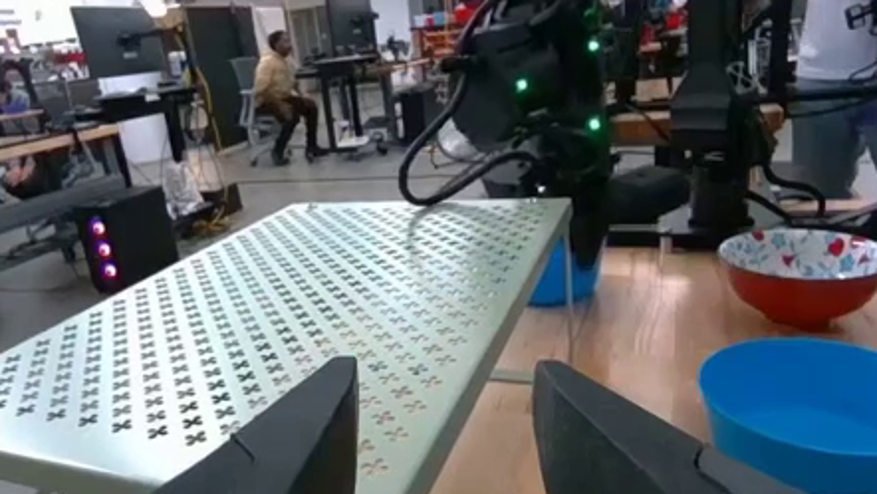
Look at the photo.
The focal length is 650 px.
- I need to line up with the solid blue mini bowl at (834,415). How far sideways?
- 25.9 cm to the right, roughly.
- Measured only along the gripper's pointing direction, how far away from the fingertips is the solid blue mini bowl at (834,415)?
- It's 24.7 cm.
